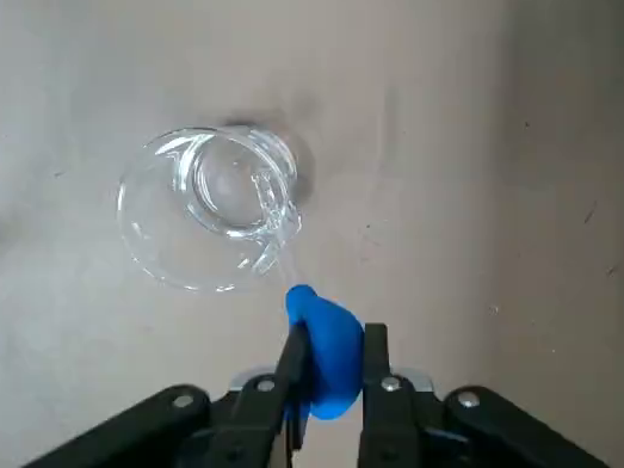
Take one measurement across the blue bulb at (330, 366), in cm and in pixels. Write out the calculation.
Actual span ≈ 3.6 cm
Edges: (321, 297), (337, 416)
Span in the image = sqrt((337 - 321)^2 + (416 - 297)^2) = 120 px
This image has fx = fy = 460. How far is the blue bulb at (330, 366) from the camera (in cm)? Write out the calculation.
Distance from the camera = focal length * actual span / span in the image = 460 * 3.6 / 120 = 13.8 cm
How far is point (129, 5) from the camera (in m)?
0.337
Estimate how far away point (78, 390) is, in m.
0.381
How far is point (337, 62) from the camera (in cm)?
35.9
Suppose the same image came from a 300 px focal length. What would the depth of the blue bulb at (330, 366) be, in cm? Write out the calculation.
Distance from the camera = focal length * actual span / span in the image = 300 * 3.6 / 120 = 9.0 cm
